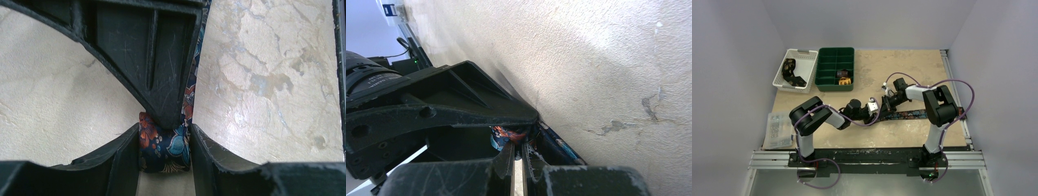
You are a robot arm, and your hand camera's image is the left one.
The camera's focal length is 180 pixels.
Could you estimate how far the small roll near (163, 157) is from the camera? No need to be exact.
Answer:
I'd estimate 5 inches.
